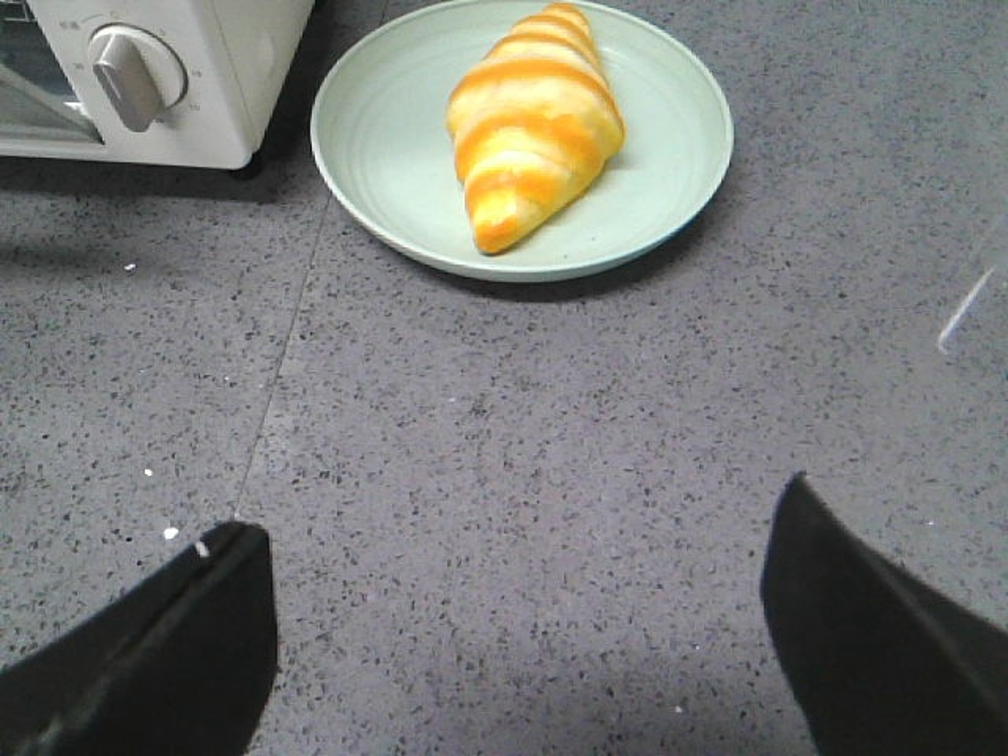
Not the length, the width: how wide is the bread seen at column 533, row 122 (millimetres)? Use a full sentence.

The bread seen at column 533, row 122 is approximately 75 millimetres in width.

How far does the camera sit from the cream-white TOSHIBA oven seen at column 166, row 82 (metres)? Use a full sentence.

Along the camera's viewing axis, the cream-white TOSHIBA oven seen at column 166, row 82 is 0.304 metres out.

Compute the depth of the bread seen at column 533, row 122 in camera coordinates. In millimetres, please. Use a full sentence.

The bread seen at column 533, row 122 sits 339 millimetres from the camera.

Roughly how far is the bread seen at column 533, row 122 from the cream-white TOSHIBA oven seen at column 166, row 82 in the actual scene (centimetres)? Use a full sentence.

The vector from the bread seen at column 533, row 122 to the cream-white TOSHIBA oven seen at column 166, row 82 has a length of 14.8 centimetres.

